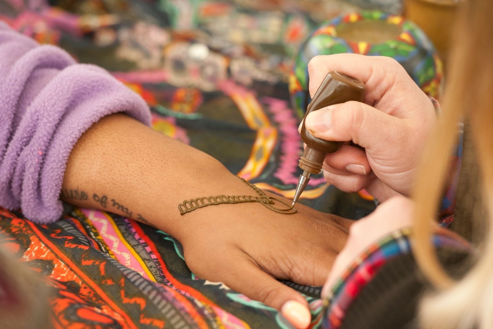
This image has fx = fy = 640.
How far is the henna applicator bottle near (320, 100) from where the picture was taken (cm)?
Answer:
42.4 centimetres
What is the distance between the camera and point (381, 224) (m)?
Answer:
0.357 metres
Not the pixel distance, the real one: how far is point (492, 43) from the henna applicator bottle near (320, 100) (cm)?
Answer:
12.6 centimetres
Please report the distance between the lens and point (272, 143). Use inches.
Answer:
23.6 inches
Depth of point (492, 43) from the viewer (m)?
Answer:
0.327 metres
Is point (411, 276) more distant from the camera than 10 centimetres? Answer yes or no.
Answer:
yes
